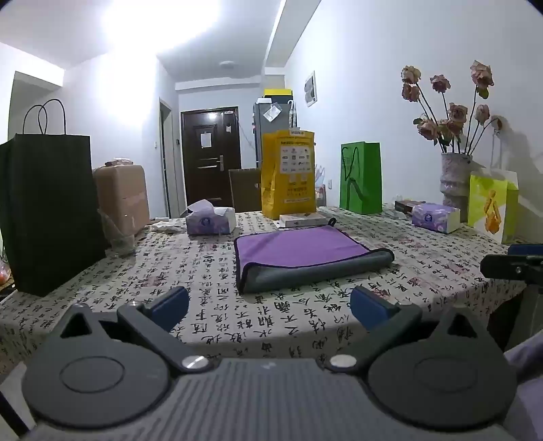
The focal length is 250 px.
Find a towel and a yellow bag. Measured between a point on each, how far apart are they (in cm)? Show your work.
Towel: pixel (305, 254), depth ≈ 53.6 cm
Yellow bag: pixel (288, 173), depth ≈ 83.9 cm
Offset in the image plane ≈ 23.9 cm
Depth offset = 83.9 - 53.6 = 30.3 cm
Straight-line distance = √(offset in the image plane² + depth offset²) = √(23.9² + 30.3²) = 38.6 cm
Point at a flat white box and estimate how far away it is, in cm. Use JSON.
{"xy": [302, 219], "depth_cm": 77.0}
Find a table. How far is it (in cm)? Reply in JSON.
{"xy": [176, 271], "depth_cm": 48.5}
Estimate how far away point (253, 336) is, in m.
0.287
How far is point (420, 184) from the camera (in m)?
1.069
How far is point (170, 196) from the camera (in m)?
4.169
